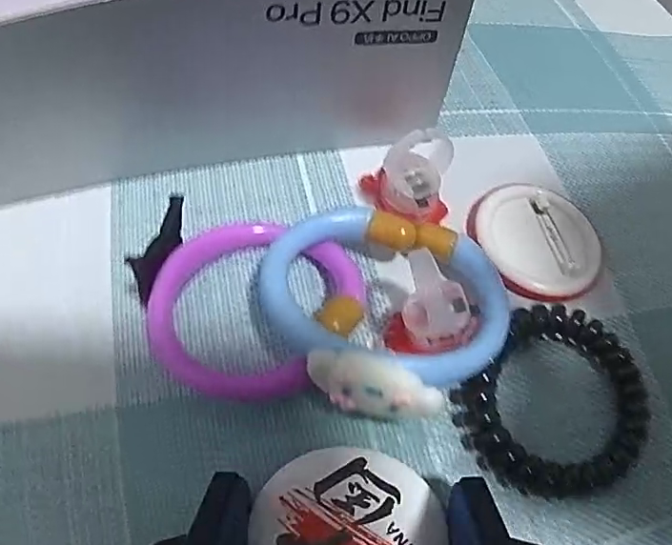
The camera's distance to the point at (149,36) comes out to 0.129 metres.
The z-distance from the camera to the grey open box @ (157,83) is 0.141 metres.
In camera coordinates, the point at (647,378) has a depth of 0.145 metres.
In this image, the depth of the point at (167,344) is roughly 0.126 metres.
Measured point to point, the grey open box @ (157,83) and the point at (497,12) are 0.168 metres apart.
